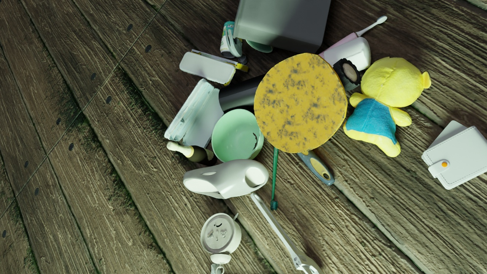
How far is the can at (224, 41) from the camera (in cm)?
106.1
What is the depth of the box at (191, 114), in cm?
103.4
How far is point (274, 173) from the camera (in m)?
0.893
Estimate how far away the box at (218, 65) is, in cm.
104.6
